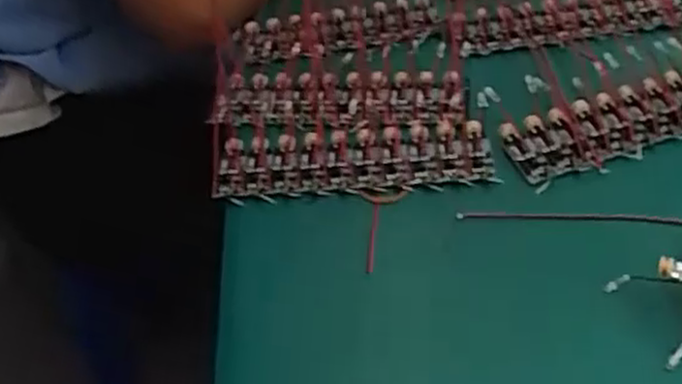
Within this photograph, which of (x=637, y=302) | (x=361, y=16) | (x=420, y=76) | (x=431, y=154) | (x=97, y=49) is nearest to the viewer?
(x=637, y=302)

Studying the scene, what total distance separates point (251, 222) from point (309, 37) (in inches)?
6.75

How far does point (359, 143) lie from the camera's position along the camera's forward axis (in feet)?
1.487

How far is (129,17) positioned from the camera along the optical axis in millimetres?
671

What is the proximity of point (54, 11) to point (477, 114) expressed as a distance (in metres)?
0.413

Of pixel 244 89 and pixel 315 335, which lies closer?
pixel 315 335

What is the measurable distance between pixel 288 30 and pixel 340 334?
234 mm

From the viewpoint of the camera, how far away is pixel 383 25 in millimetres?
555

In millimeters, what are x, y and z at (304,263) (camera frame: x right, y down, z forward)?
(-20, 39, 425)

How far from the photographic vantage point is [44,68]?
0.692m

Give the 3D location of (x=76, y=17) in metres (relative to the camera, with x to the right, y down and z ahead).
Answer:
(-0.232, -0.152, 0.676)

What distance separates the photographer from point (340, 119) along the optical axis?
471 millimetres

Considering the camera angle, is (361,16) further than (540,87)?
Yes

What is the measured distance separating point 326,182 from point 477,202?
0.275 feet

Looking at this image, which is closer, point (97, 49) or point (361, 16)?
point (361, 16)

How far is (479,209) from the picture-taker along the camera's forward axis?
40.7 cm

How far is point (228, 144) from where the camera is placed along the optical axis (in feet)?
1.495

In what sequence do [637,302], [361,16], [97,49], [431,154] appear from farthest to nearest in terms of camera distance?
1. [97,49]
2. [361,16]
3. [431,154]
4. [637,302]

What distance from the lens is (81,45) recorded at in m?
0.688

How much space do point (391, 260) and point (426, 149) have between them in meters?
0.073

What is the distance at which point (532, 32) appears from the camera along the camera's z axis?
520 mm

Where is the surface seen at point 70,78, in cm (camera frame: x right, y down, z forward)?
(-24.3, -10.2, 69.6)

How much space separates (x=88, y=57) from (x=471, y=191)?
1.379ft
